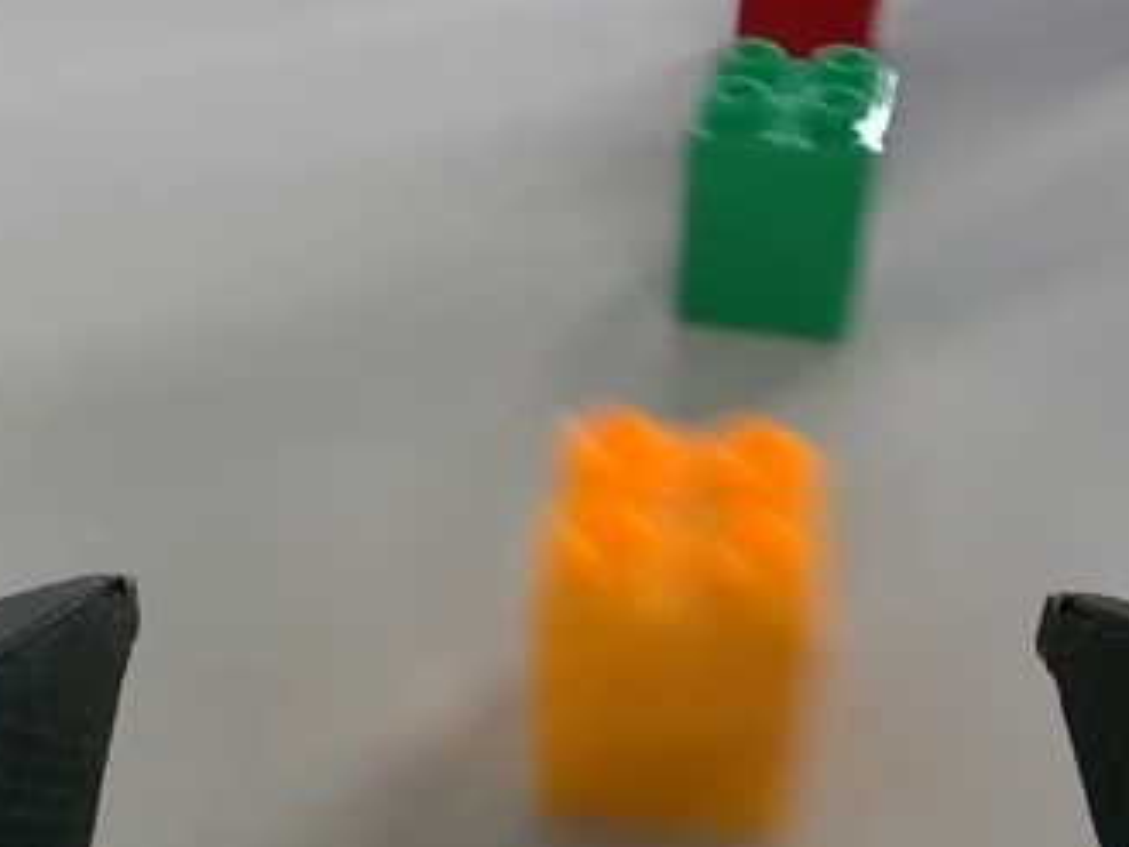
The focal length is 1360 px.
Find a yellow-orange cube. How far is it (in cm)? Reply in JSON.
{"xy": [684, 540], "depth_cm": 15.1}
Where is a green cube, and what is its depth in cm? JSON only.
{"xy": [784, 138], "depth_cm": 23.2}
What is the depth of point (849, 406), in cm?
22.2
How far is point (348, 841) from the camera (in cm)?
16.2
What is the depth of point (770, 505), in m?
0.154
